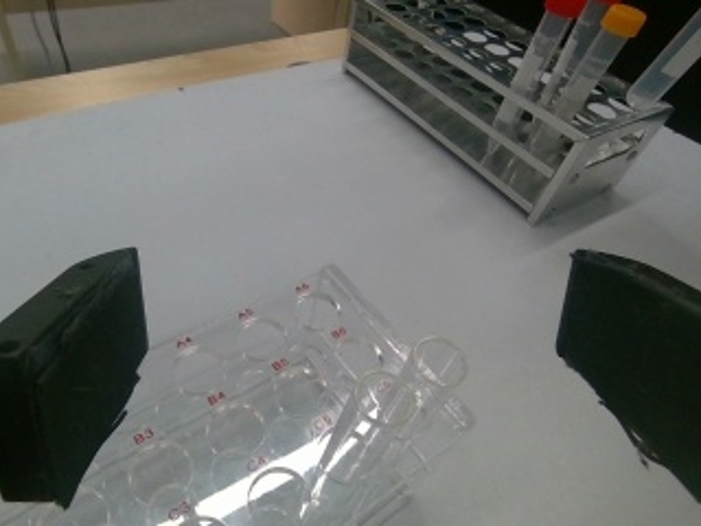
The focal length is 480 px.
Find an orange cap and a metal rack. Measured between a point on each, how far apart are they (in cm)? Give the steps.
Orange cap: at (623, 20), depth ≈ 27.7 cm
Metal rack: at (437, 51), depth ≈ 35.9 cm
Gap across the image ≈ 8.8 cm
Depth gap = 35.9 − 27.7 = 8.2 cm
Straight-line distance = √(gap across the image² + depth gap²) = √(8.8² + 8.2²) = 12.0 cm
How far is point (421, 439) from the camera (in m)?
0.215
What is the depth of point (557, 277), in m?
0.303
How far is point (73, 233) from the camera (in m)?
0.285
